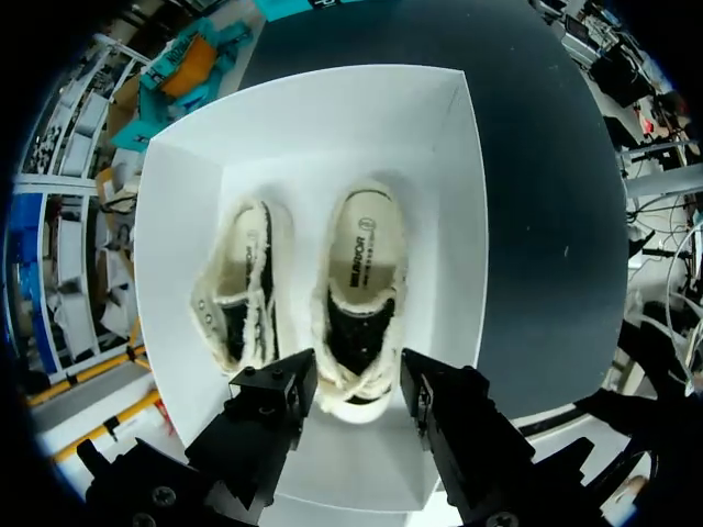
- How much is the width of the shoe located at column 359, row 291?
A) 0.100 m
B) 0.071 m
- B
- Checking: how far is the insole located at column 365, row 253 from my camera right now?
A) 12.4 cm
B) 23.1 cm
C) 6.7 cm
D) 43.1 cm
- B
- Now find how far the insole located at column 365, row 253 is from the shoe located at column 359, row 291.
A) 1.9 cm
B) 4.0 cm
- B
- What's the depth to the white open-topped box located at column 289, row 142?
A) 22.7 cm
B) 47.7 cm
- A
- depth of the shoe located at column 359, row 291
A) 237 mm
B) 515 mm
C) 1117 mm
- A
